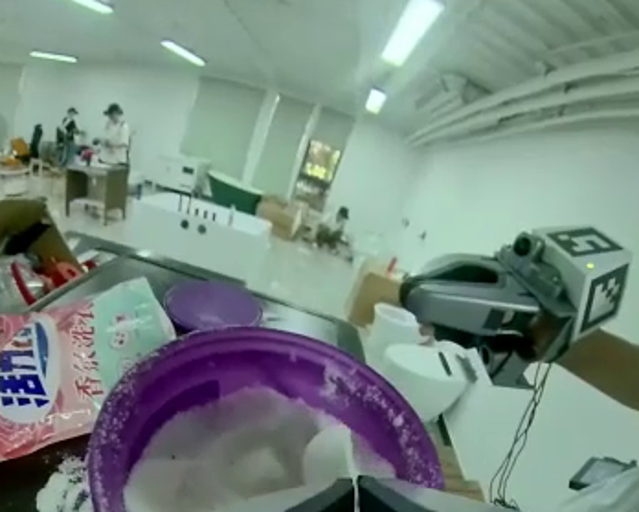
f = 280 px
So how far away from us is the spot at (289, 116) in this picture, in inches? about 206 in
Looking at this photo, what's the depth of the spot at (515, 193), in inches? about 88 in
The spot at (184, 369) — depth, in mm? about 147 mm
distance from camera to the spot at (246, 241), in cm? about 288 cm
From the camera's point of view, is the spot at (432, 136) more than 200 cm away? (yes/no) yes
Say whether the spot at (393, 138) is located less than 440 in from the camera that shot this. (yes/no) yes
